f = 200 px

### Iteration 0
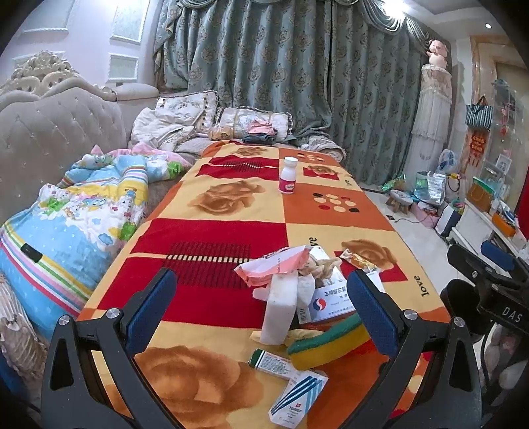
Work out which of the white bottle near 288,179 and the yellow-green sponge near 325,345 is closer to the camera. yellow-green sponge
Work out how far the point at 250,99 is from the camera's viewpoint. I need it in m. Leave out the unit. 1.73
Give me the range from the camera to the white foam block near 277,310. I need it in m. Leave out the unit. 0.18

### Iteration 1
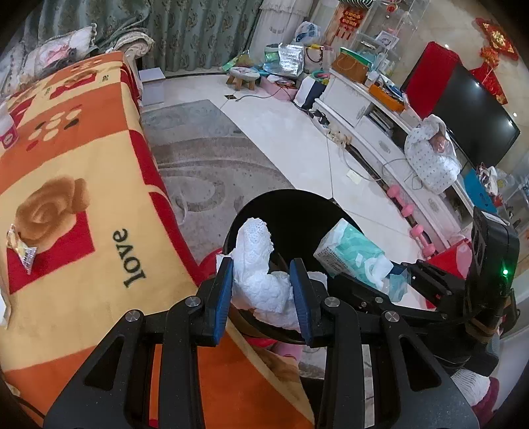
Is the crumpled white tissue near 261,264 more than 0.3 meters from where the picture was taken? no
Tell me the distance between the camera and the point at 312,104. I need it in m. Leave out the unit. 1.54
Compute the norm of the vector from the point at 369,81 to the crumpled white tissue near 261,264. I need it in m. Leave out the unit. 1.60
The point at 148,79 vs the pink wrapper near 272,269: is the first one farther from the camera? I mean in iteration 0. yes
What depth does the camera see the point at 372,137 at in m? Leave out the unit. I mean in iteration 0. 2.02
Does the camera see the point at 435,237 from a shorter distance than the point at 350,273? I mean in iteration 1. no
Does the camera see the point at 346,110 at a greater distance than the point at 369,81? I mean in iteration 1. yes
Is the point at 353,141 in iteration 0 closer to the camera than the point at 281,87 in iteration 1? no
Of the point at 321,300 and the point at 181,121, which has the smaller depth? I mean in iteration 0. point at 321,300
